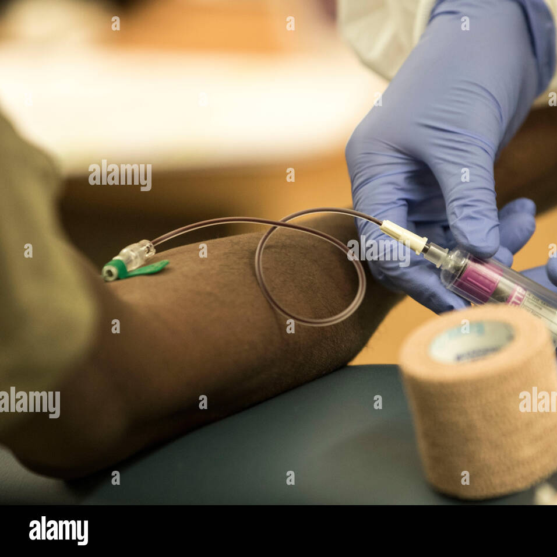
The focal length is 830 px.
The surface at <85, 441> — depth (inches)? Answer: Approx. 14.3 inches
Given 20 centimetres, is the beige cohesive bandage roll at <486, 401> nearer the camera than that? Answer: No
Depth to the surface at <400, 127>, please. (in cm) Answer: Approx. 48.8 centimetres
